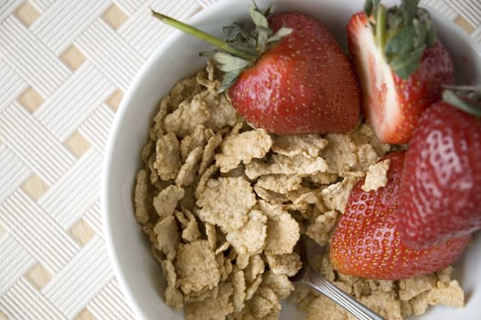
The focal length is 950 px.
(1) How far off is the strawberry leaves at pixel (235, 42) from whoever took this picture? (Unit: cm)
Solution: 30.7 centimeters
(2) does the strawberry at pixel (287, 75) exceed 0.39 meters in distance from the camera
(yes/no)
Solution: No
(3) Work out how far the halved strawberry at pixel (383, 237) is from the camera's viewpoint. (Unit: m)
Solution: 0.318 meters
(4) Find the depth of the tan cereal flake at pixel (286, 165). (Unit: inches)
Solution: 12.9 inches
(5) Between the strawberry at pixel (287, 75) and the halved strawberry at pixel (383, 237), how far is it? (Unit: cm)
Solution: 6.3 centimeters
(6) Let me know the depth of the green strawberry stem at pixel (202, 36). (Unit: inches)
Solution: 12.1 inches
